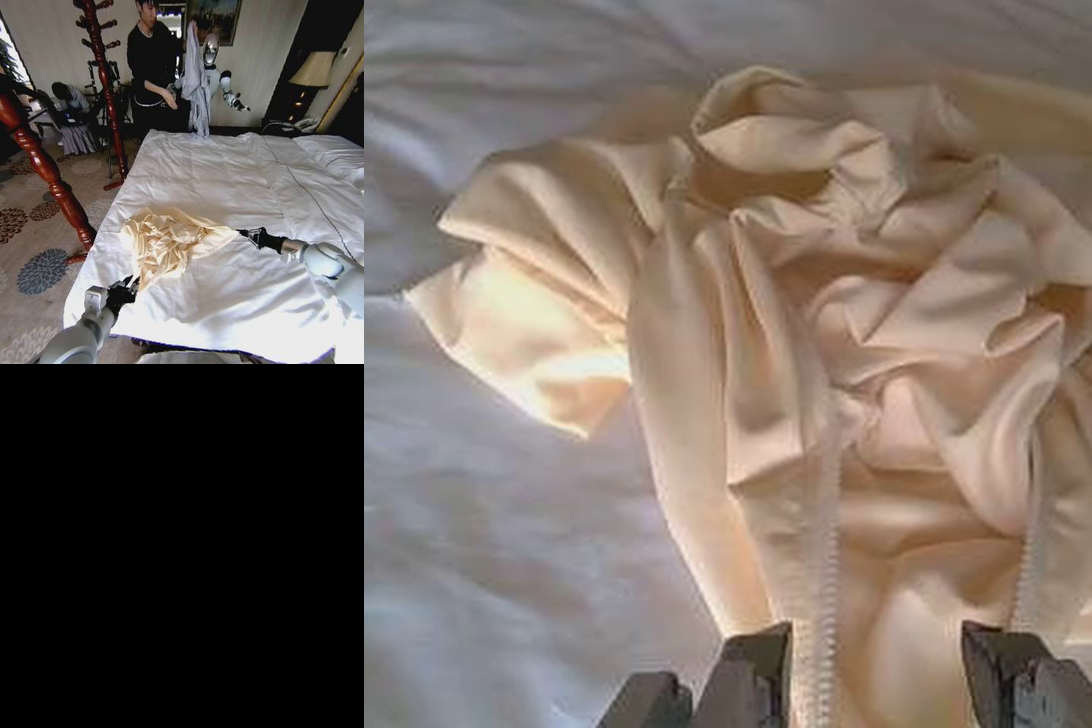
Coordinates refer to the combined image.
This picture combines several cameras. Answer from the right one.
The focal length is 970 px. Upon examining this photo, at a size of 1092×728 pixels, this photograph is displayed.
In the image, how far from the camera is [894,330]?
37.1cm

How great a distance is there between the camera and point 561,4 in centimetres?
71.3

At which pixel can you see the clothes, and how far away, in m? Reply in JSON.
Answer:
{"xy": [997, 349], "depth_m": 0.364}

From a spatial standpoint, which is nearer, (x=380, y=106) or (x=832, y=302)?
(x=832, y=302)

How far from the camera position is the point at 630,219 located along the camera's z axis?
431mm

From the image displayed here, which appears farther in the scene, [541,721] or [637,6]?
[637,6]

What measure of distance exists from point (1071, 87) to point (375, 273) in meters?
0.481

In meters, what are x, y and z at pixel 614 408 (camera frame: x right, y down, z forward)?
(-0.047, 0.019, 0.415)

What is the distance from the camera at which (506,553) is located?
356mm

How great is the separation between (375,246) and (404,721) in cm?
25.9

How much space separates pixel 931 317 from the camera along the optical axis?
371 millimetres

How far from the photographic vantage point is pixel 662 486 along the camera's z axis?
34.9 centimetres

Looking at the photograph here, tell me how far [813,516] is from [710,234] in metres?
0.138

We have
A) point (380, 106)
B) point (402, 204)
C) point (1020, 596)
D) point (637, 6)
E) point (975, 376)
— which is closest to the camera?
point (1020, 596)

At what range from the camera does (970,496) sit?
1.145 feet

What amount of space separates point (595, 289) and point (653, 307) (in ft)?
0.105

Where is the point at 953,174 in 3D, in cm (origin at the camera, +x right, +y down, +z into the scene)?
(10.4, -8.7, 44.4)

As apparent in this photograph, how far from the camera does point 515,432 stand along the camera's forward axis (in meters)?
0.402
